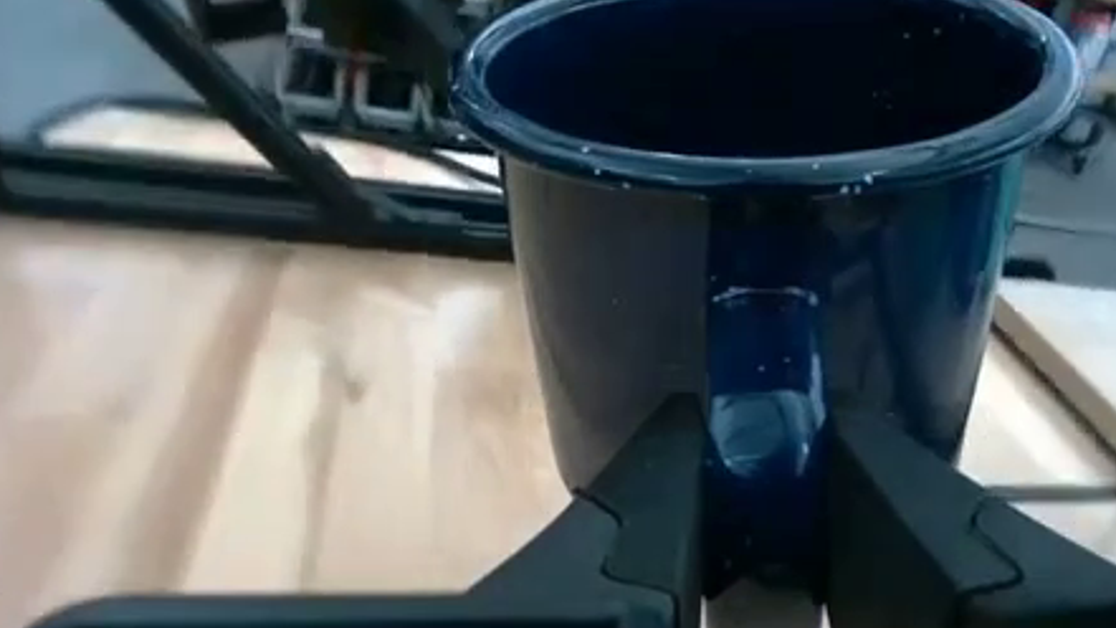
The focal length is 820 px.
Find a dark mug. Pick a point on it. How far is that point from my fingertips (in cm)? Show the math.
Where the fingertips would meet: pixel (753, 424), depth ≈ 10.9 cm
Dark mug: pixel (762, 125), depth ≈ 17.4 cm
Ahead = object depth - fingertip depth = 17.4 - 10.9 = 6.5 cm
Right of the fingertips ≈ 0.8 cm
Down from the fingertips ≈ -5.2 cm
Distance = √(ahead² + right² + down²) = √(6.5² + 0.8² + (-5.2)²) = 8.4 cm
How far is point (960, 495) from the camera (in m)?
0.073
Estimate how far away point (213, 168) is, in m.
0.558
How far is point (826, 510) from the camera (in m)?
0.089
